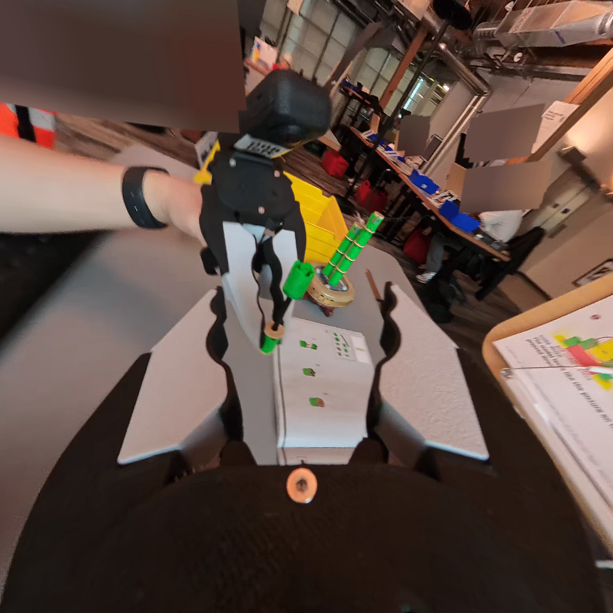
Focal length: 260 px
### Camera-to-yellow bin near <315, 212> range (feet)?
2.1 ft

### What's the range from the camera to the spot at <552, 130> (feet)?
8.4 ft

### i need the depth for the spot at <65, 392>
(in feet)
0.7 ft

### For this image, determine the depth of the spot at <389, 227>. (in feet)
11.0 ft

### Please report the distance between the lens and the spot at <403, 9>. (in feet)
16.0 ft

### quick check: the spot at <575, 131> or the spot at <552, 390> closer to cam?
the spot at <552, 390>

